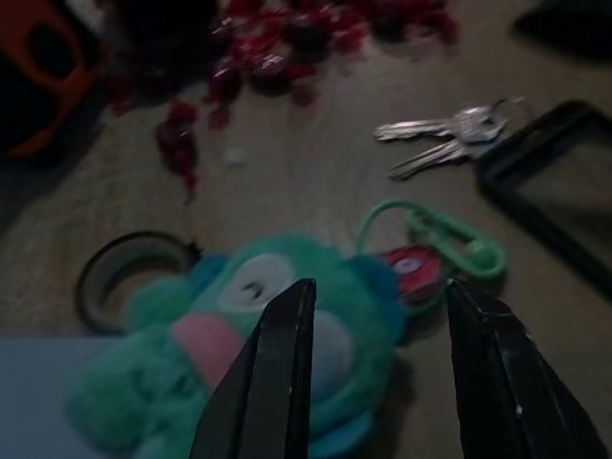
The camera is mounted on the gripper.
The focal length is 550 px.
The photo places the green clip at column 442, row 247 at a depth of 8 inches.
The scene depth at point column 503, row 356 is 3 inches.
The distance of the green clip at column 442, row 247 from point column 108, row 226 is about 6 inches.
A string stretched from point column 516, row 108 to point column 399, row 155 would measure 2 inches.
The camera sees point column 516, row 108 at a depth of 10 inches.
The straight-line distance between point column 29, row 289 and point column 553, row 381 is 8 inches.
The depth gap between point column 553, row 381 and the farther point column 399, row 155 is 6 inches.
